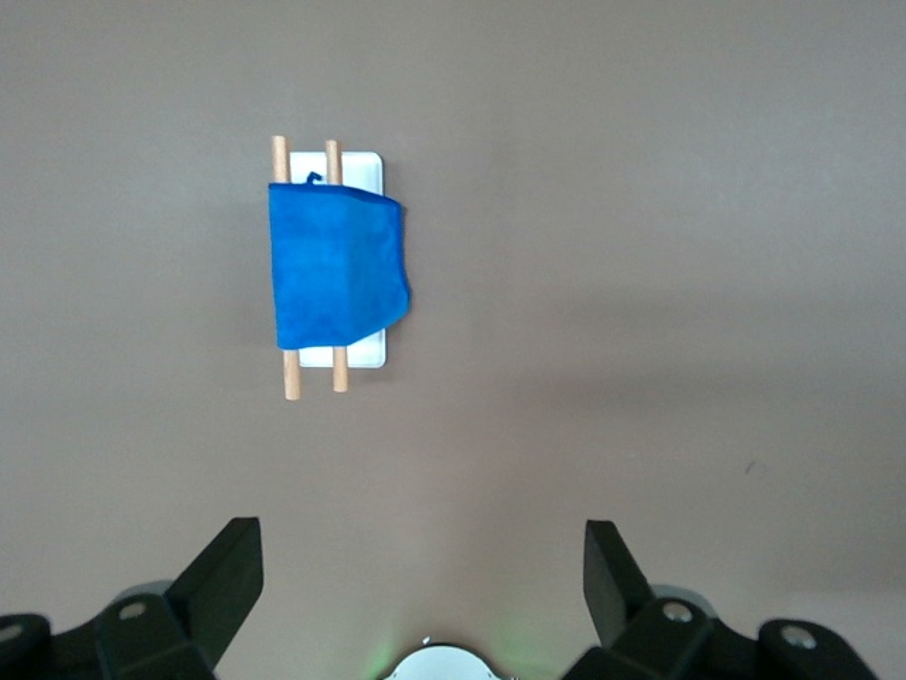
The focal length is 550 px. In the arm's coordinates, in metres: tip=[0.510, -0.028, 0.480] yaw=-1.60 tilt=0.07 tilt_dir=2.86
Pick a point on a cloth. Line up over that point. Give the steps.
Cloth: at (341, 289)
Spot straight below the gripper: (456, 334)
Offset right in the image ≈ -0.106 m
Offset up in the image ≈ 0.061 m
Image right, in the arm's axes = (cos(yaw), sin(yaw)) = (cos(-1.60), sin(-1.60)) = (-0.029, -1.000)
Image up, in the arm's axes = (-sin(yaw), cos(yaw)) = (1.000, -0.029)
Move = offset right * image right + offset up * image up = -0.106 * (-0.029, -1.000) + 0.061 * (1.000, -0.029) = (0.064, 0.104) m
Target = tip + move = (0.510, -0.028) + (0.064, 0.104) = (0.574, 0.076) m
Distance to move = sqrt(0.064^2 + 0.104^2) = 0.122 m
Lined up before moving (within 0.02 m)? 0.122 >= 0.02, so no
